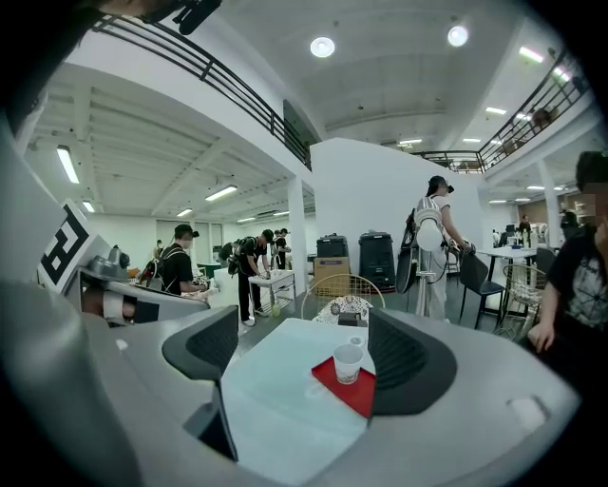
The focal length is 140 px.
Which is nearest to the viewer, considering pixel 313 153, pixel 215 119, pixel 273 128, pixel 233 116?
pixel 215 119

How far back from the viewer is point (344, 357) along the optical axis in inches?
11.73

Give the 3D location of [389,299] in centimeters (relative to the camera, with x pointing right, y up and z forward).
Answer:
(132.5, -89.2, 188.5)

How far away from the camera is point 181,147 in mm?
1639

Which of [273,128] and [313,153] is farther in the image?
[313,153]

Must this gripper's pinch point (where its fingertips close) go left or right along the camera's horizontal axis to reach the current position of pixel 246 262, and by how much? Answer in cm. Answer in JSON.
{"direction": "left", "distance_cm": 92.5}

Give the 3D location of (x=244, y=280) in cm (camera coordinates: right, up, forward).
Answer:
(-96.8, -67.3, 227.4)

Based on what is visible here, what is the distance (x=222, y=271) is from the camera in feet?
13.013

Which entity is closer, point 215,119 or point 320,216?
point 215,119

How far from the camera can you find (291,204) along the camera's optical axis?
9.186 ft

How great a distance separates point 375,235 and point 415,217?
85.99 inches

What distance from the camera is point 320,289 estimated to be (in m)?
2.397

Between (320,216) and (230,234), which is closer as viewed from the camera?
(320,216)

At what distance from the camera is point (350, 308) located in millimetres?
908

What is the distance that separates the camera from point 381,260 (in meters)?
2.161

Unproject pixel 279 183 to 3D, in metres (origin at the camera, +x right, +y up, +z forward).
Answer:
(-0.551, 1.400, 3.369)

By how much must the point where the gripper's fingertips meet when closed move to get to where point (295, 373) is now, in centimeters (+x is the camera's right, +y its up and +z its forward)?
(-1.0, -31.5, 20.6)

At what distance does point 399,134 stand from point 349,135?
7.517 feet

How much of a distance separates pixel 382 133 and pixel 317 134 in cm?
313.1

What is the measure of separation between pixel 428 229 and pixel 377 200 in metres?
3.013

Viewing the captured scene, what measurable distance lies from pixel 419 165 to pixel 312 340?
3.650 m

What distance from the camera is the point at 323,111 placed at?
417.7cm

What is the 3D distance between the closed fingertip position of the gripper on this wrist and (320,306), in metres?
2.127

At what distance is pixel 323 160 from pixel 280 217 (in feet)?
8.953

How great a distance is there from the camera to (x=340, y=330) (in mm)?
488

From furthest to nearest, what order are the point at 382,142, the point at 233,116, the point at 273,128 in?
the point at 382,142 > the point at 273,128 > the point at 233,116

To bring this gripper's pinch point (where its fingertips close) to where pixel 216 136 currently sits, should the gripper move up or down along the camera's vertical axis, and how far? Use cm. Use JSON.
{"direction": "up", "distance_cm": 156.3}
